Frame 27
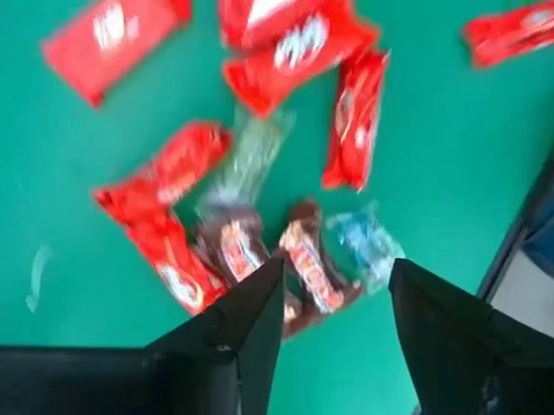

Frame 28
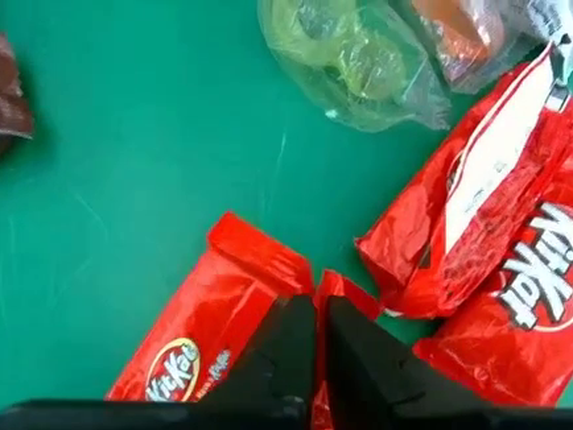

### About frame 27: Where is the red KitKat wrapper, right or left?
left

